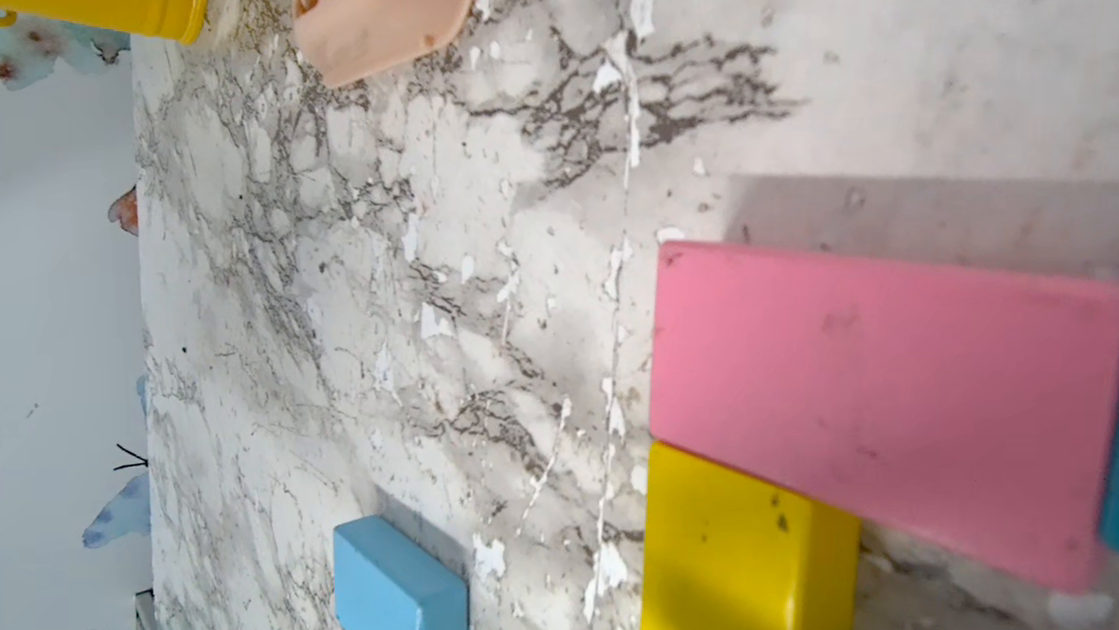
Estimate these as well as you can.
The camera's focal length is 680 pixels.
In this photo, which way must the light blue block at (398, 593) travel vertically to reach the pink block at (908, 391): up or down?
up
does moving the light blue block at (398, 593) to the pink block at (908, 391) mean bringing it closer to the camera or farther from the camera?
closer
Moving the yellow block at (747, 550) toward the light blue block at (398, 593): is that a move to the left or to the right in this view?
left
What is the depth of the light blue block at (398, 593) relative to the yellow block at (747, 550), as seen from the camera: closer or farther?
farther
Given the pink block at (908, 391), is the light blue block at (398, 593) left or right of it in the image?
left
Assess: is the pink block at (908, 391) too wide for a finger spread of 0.7 in? Yes or no?
yes
With respect to the image's vertical axis, is the yellow block at (747, 550) displaced down or up from the pink block at (908, 391)?
down
